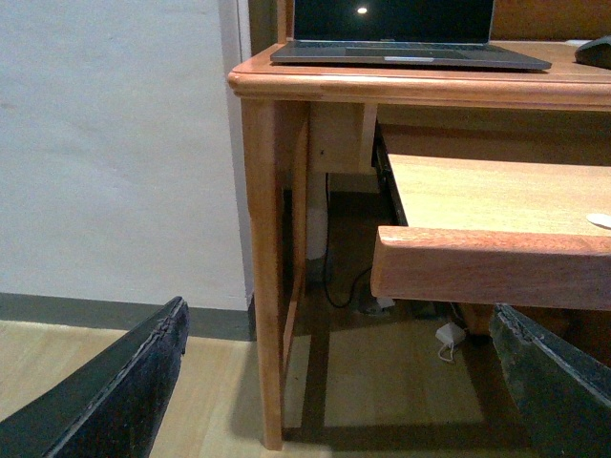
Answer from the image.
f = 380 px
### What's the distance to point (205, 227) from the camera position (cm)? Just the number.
82.8

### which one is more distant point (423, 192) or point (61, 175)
point (61, 175)

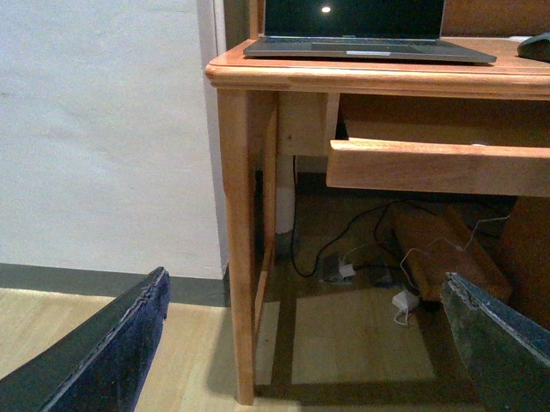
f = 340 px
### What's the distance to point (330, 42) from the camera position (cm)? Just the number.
52.5

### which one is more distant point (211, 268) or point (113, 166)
point (211, 268)

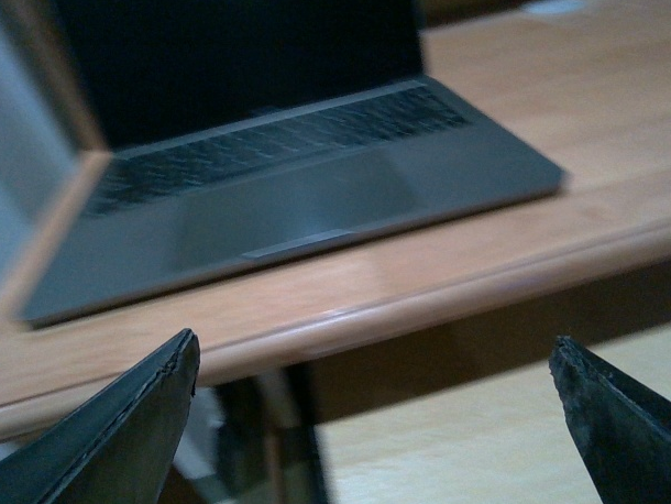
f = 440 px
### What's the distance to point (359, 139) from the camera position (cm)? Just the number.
32.9

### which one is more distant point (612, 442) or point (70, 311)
point (70, 311)

